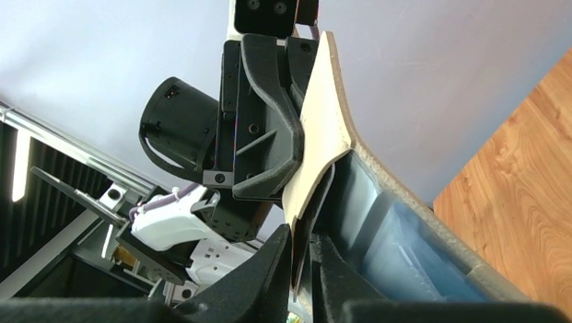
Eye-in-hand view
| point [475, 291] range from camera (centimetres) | 8.4 |
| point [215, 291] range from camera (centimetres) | 8.4 |
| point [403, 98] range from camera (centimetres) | 68.9 |
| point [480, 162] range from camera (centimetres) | 63.2 |
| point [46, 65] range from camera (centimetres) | 84.9 |
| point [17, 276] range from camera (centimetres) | 422.7 |
